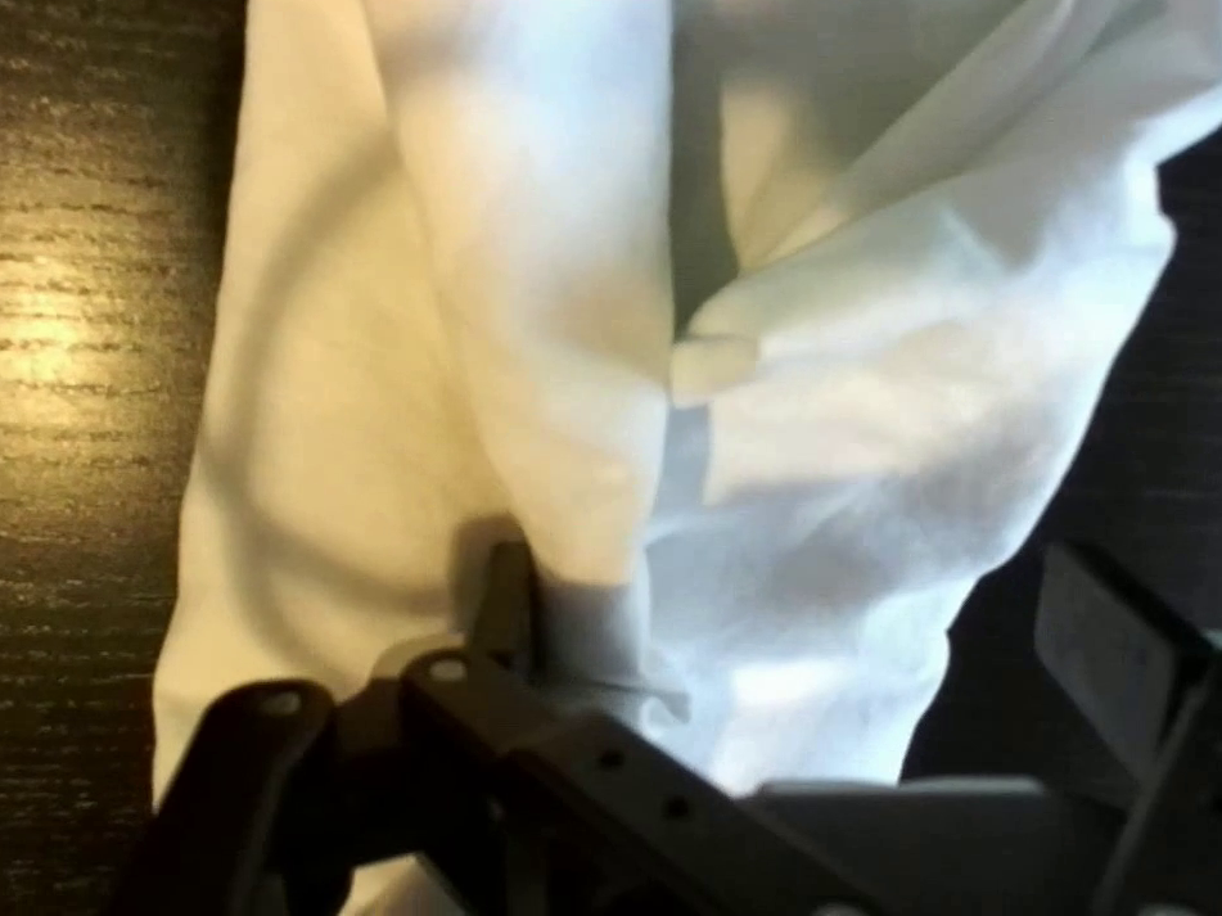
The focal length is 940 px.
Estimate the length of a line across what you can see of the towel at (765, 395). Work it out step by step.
Real size: about 15.4 cm
Opposite edges: (204, 395), (1099, 395)
Apparent size = 1099 - 204 = 895 px
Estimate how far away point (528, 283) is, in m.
0.137
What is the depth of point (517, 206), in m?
0.134
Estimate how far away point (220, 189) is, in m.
0.171
